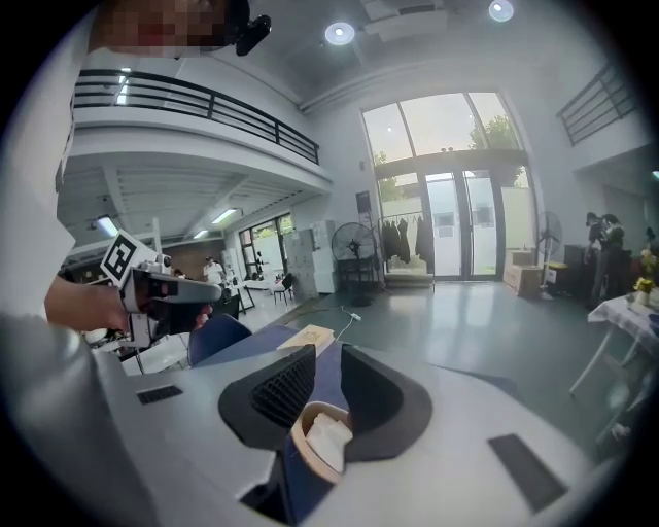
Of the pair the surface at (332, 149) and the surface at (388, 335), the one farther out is the surface at (332, 149).
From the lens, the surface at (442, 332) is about 1.6 m away.
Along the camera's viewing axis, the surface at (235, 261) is 5.7 m out.
